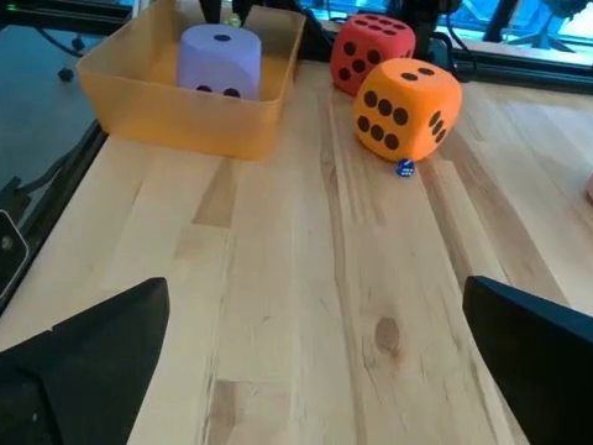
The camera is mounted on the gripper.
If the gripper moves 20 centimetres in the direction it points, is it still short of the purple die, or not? yes
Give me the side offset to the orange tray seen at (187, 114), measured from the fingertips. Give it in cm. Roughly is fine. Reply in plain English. About 10 centimetres to the left, I think.
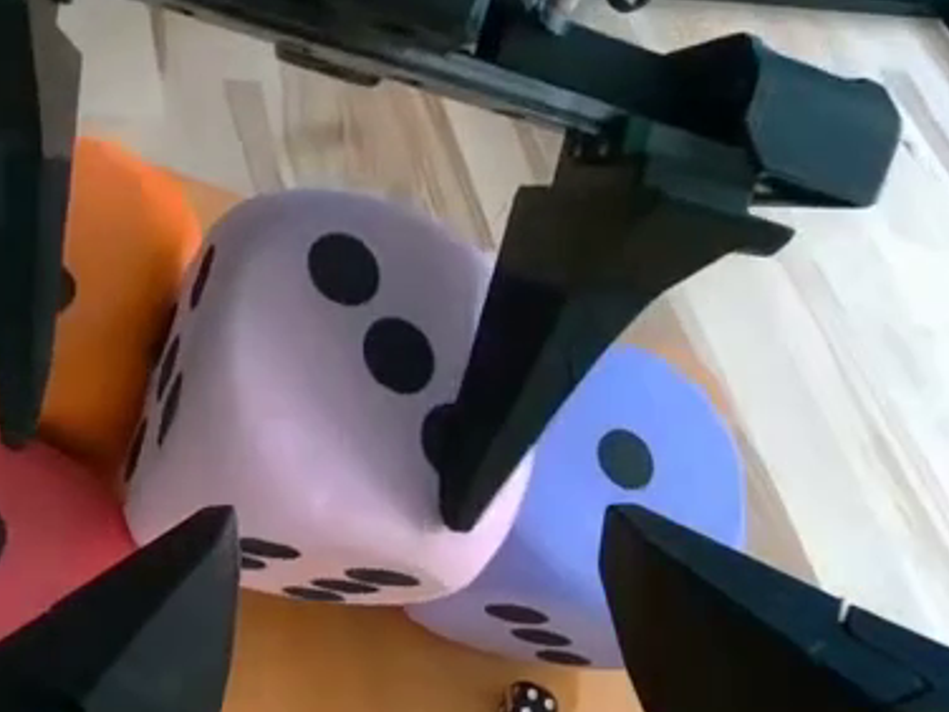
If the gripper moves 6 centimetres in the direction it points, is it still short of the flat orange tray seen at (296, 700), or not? yes
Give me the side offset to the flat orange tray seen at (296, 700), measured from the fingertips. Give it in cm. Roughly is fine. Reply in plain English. About 3 centimetres to the left, I think.
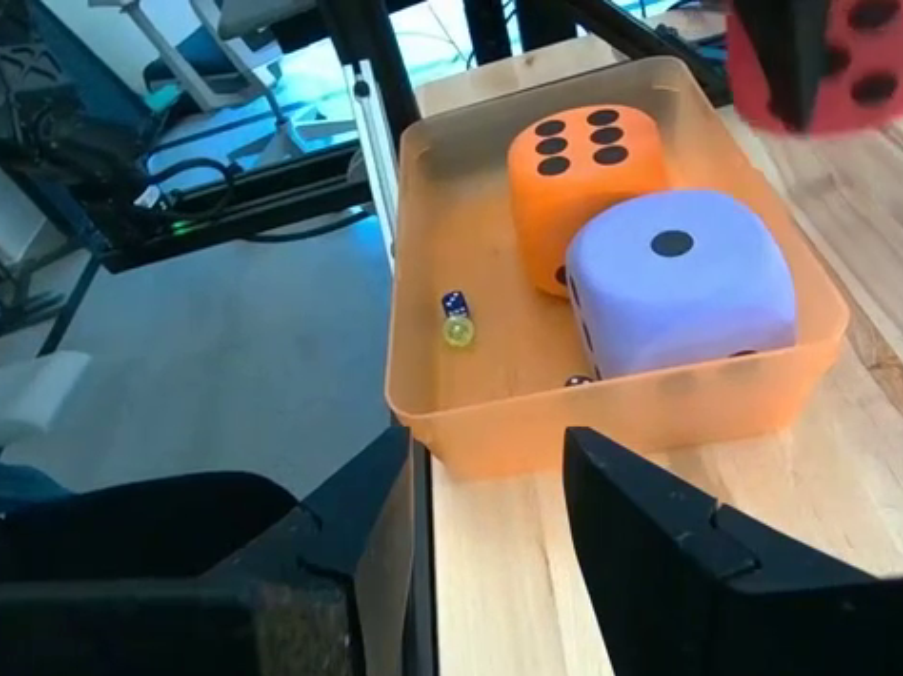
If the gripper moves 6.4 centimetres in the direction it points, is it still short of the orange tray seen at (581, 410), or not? yes
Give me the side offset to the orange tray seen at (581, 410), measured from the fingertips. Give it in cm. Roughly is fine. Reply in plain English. About 5 centimetres to the right, I think.
